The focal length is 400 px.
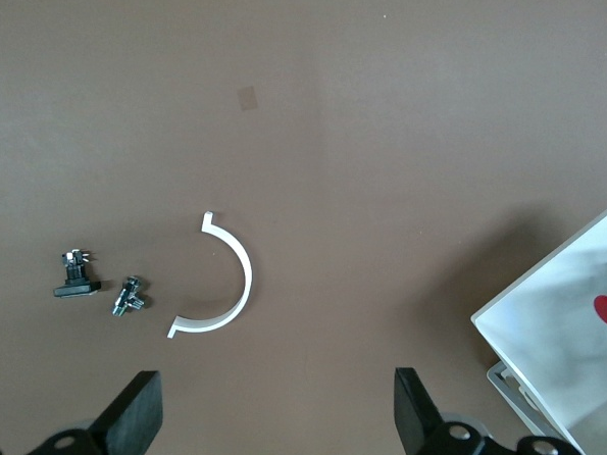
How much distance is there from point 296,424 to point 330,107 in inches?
19.65

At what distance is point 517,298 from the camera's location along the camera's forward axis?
18.07 inches

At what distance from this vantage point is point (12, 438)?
2.021ft

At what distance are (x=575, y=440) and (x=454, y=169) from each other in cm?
36.8

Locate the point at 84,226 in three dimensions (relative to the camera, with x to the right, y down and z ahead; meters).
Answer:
(-0.313, -0.001, 0.562)

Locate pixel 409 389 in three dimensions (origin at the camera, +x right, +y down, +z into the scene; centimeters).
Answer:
(3.5, 5.3, 13.0)

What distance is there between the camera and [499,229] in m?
0.598

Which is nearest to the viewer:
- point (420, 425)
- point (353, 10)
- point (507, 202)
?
point (420, 425)

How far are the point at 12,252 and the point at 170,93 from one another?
323mm

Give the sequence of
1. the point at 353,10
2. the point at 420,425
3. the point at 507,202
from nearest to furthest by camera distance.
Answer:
the point at 420,425 → the point at 353,10 → the point at 507,202

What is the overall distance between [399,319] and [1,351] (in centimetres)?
60.5

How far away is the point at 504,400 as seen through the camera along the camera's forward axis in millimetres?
653

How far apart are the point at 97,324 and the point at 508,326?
569mm

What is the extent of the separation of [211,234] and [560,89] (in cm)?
54.5

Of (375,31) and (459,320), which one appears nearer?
(375,31)

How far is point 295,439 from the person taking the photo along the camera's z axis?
25.38 inches

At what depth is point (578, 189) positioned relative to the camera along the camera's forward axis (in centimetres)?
59.3

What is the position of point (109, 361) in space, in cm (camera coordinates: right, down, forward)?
(-29.7, 20.6, 60.2)

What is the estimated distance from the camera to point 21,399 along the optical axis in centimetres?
60.5

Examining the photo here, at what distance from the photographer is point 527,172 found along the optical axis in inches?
22.98

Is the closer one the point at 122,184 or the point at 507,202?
the point at 122,184

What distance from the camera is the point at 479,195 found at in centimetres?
58.6

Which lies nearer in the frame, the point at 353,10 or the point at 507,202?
the point at 353,10
